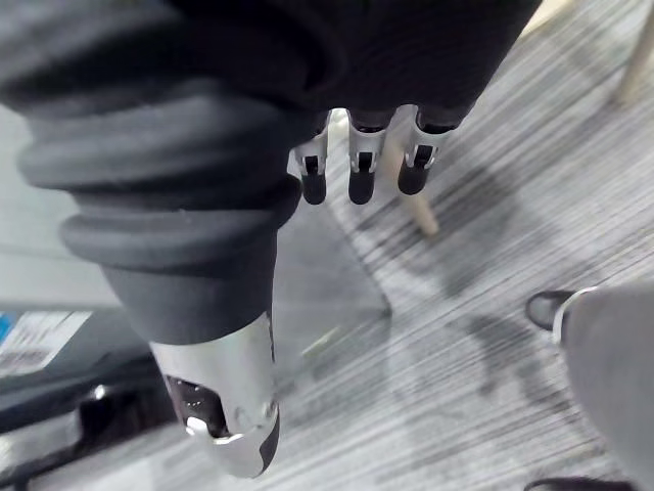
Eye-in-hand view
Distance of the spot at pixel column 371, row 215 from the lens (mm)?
638 mm or so.
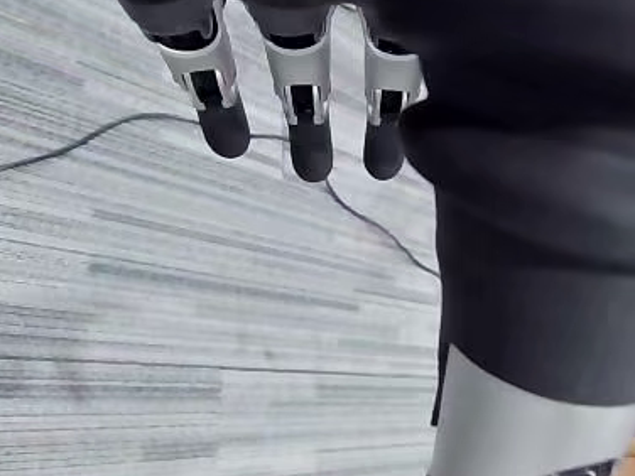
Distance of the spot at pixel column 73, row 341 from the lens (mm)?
619 mm or so.
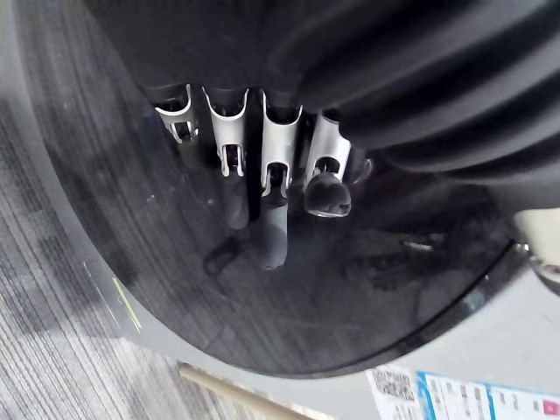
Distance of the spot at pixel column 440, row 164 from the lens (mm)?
57 mm or so.
